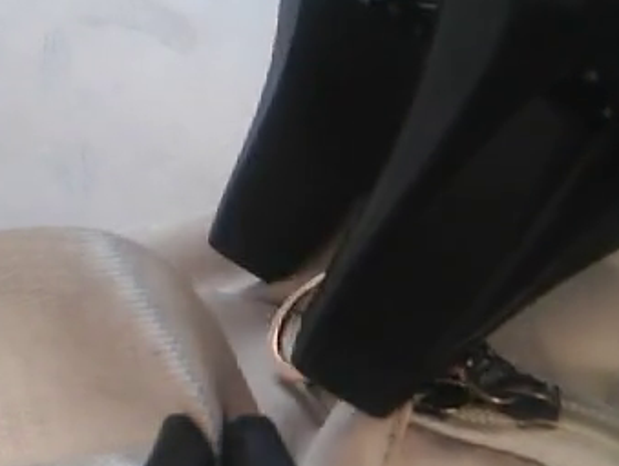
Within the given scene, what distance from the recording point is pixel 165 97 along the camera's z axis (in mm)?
449

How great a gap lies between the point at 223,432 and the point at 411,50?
0.337ft

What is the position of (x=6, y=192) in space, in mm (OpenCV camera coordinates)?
(-132, -18, 381)

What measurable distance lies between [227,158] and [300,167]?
253 millimetres

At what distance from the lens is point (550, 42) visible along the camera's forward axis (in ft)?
0.415

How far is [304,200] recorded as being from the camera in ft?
0.654

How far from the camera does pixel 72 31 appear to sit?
448 mm

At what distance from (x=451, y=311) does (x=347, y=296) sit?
1.7cm

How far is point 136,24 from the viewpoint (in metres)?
0.468

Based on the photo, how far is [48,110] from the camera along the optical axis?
415 millimetres

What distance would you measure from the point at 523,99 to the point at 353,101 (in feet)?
0.204

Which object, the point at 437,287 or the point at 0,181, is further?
the point at 0,181

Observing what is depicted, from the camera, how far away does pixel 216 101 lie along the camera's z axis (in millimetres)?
462

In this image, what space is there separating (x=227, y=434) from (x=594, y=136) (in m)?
0.069

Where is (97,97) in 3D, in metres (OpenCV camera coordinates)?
(-0.103, -0.066, 0.431)

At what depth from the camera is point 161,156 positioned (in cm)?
42.8

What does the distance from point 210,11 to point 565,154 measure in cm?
38.8

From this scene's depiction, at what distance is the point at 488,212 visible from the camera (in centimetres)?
14.0

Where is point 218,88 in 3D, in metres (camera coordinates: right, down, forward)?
(-0.048, -0.075, 0.468)
